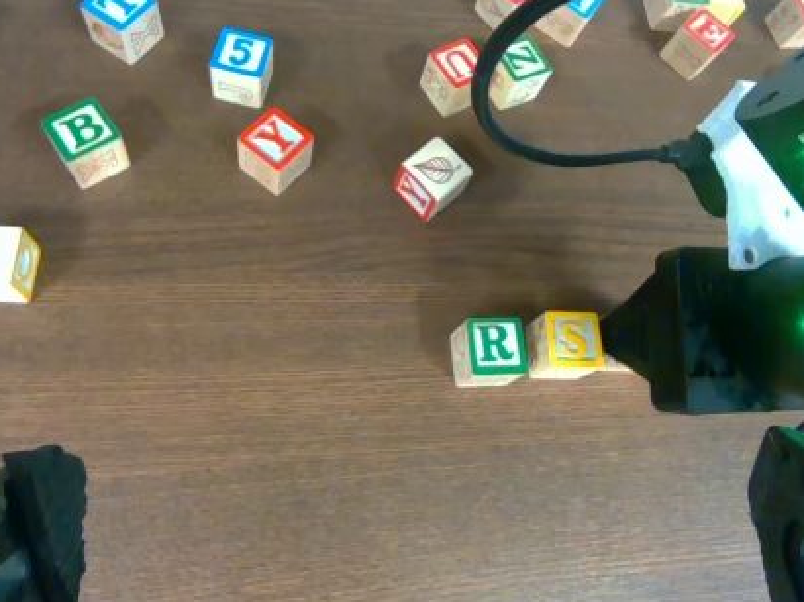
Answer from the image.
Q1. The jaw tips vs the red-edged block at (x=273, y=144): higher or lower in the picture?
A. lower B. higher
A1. A

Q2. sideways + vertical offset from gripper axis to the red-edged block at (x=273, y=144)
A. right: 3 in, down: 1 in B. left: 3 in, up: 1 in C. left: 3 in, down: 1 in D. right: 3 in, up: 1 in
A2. C

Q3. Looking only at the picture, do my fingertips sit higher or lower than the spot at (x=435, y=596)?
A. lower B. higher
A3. B

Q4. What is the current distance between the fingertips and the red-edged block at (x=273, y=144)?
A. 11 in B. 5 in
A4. A

